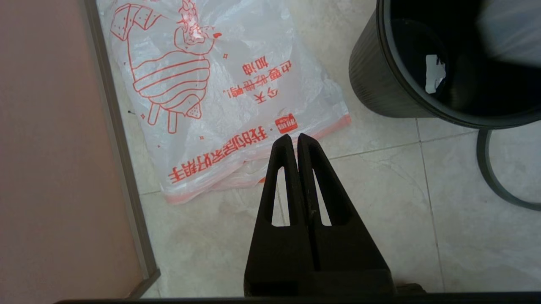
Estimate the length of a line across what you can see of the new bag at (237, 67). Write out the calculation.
Real size ≈ 33.4 cm
Endpoints: (130, 110), (301, 42)
Size in pixels = √((301 - 130)² + (110 - 42)²) = 184 px
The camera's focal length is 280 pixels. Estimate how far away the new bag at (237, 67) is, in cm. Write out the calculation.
Depth = focal length × real size / size in pixels = 280 × 33.4 / 184 = 50.8 cm
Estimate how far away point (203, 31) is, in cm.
50.0
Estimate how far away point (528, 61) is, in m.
0.365
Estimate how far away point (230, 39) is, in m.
0.505
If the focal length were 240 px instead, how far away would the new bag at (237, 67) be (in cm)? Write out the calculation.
Depth = focal length × real size / size in pixels = 240 × 33.4 / 184 = 43.6 cm
